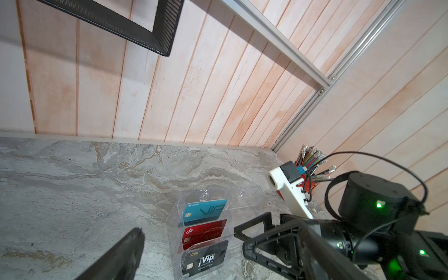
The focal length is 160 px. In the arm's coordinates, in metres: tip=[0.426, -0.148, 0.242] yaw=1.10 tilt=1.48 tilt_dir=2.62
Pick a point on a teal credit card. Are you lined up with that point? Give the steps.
Teal credit card: pixel (204, 211)
Spot straight below the gripper: below the image
Offset right in the image ~ 0.045 m
Offset up in the image ~ 0.126 m
Image right, in the arm's axes = (cos(yaw), sin(yaw)) = (cos(1.10), sin(1.10)) = (0.454, 0.891)
Image up, in the arm's axes = (-sin(yaw), cos(yaw)) = (-0.891, 0.454)
Move = offset right * image right + offset up * image up = 0.045 * (0.454, 0.891) + 0.126 * (-0.891, 0.454) = (-0.092, 0.097) m
Target = tip + move = (0.426, -0.148) + (-0.092, 0.097) = (0.334, -0.051) m
Distance to move = sqrt((-0.092)**2 + 0.097**2) = 0.134 m
Lined up (within 0.02 m)? 0.134 >= 0.02, so no
